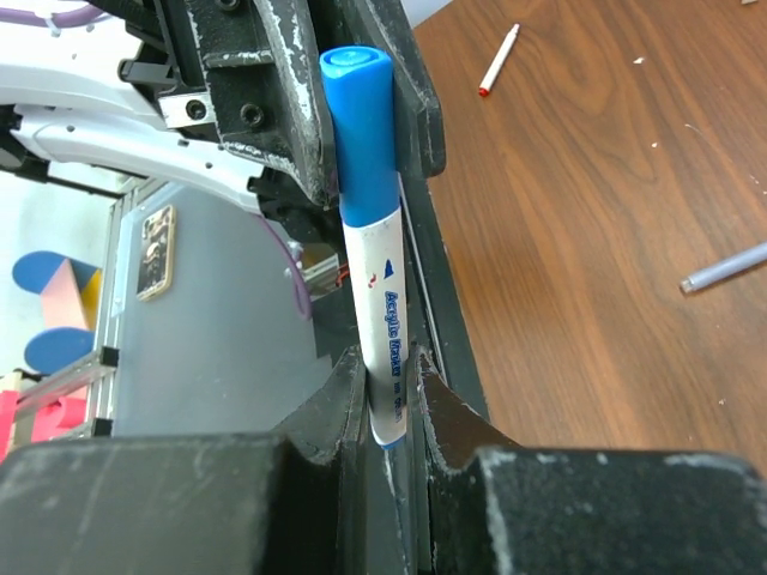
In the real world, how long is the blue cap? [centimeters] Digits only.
3.1
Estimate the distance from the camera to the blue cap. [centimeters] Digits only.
7.4
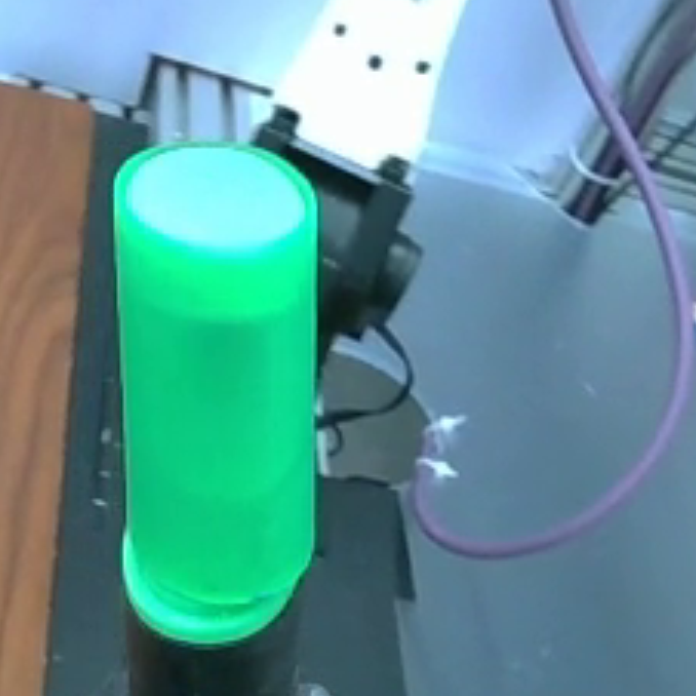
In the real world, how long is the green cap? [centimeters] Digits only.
4.0
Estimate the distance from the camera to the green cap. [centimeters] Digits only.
8.7
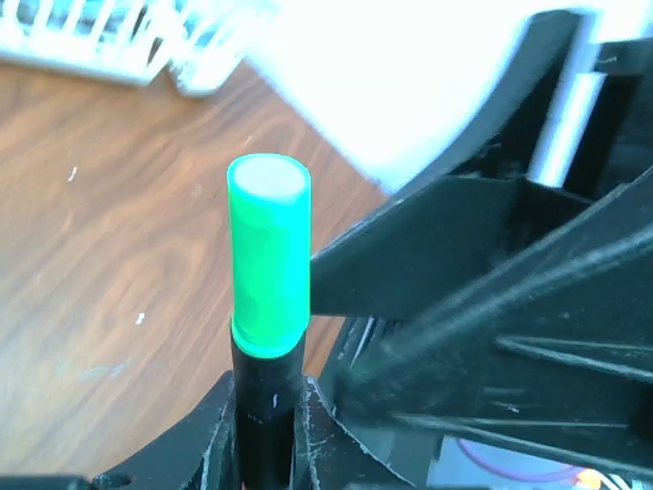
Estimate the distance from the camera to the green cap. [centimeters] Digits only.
8.7
